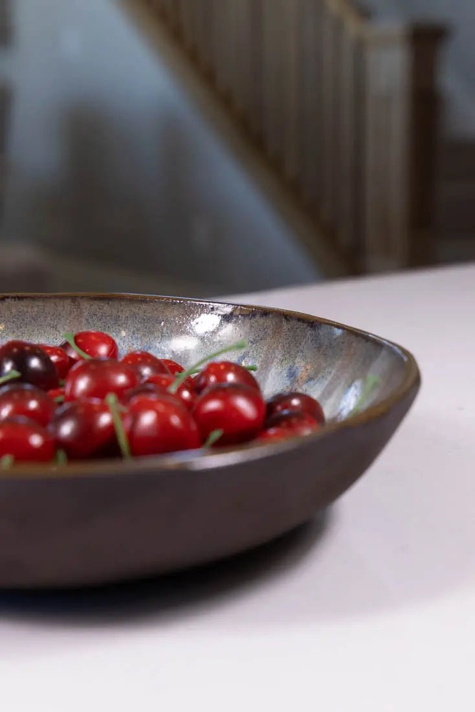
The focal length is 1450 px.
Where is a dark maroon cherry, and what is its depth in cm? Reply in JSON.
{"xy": [85, 429], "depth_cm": 43.5}
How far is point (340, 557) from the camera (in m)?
0.466
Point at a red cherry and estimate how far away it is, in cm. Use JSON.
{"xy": [160, 426], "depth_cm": 43.8}
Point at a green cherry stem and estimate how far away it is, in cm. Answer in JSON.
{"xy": [204, 361], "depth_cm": 50.7}
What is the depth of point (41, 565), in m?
0.411
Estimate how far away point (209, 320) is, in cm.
60.5
